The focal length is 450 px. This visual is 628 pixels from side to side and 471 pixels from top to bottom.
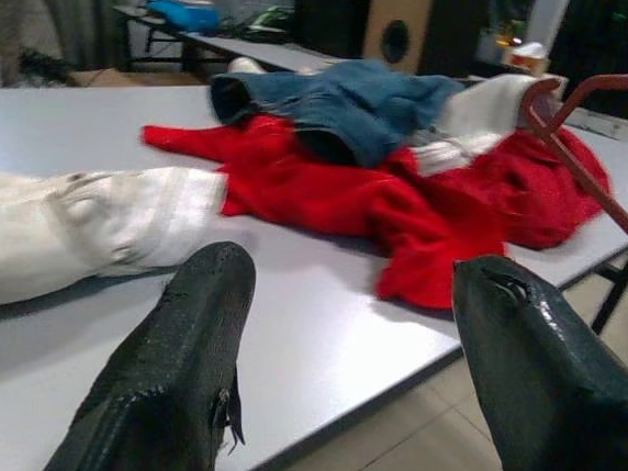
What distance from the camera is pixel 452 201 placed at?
15.24 inches

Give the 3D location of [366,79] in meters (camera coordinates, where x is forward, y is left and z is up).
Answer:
(0.461, -0.054, 0.161)

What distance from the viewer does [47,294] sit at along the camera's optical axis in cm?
26.0

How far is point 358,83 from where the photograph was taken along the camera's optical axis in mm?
436

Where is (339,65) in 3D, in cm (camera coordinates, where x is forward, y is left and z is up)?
(47.9, -2.7, 18.2)

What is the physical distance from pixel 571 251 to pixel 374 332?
0.769 ft

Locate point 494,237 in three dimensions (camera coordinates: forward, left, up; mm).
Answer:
(340, -138, -2)

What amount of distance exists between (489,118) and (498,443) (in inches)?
21.04

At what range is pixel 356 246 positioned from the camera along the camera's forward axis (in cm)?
36.1

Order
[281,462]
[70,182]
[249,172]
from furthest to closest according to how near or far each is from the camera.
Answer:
[249,172], [70,182], [281,462]

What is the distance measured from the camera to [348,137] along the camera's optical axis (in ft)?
1.143

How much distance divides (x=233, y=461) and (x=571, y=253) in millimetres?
344

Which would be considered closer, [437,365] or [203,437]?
[203,437]

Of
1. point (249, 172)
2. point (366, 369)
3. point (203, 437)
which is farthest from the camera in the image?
point (249, 172)

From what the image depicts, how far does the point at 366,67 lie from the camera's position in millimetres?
497

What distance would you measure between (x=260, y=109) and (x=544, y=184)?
307 mm

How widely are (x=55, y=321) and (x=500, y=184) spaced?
41.2cm

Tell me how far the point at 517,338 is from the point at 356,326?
204 mm

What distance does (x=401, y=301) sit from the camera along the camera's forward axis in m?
0.302

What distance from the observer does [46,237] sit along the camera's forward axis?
0.228m

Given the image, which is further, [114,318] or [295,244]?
[295,244]

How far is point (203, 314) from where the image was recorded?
0.070 meters

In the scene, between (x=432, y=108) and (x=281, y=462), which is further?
(x=432, y=108)
